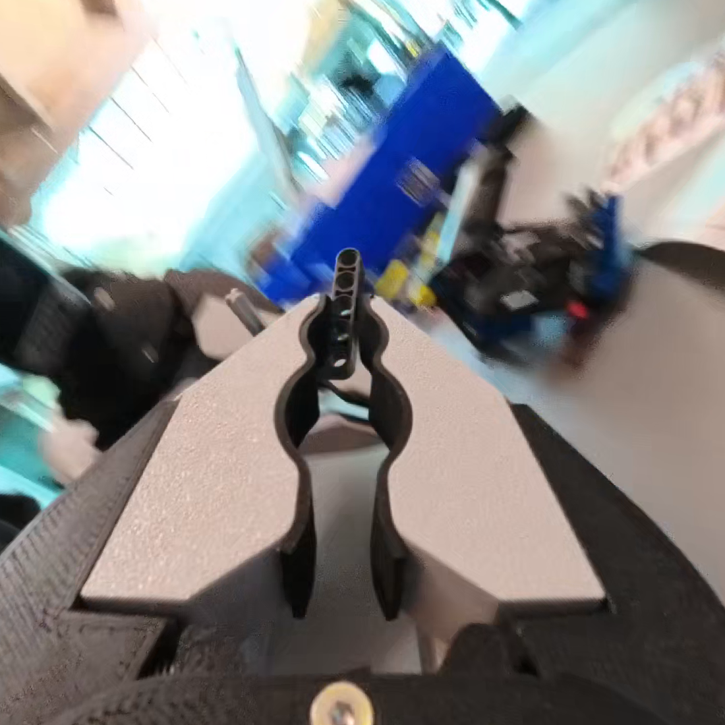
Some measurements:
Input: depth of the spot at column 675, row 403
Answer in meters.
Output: The spot at column 675, row 403 sits about 0.170 m away.
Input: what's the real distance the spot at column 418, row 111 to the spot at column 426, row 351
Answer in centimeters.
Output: It's about 58.0 cm.
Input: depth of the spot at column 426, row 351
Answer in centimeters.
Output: Somewhere near 10.9 cm.
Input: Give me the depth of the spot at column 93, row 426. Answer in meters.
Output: Close to 0.231 m.
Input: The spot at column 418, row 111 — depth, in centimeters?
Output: I'd estimate 60.9 cm.
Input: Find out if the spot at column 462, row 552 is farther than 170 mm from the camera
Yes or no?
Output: No.
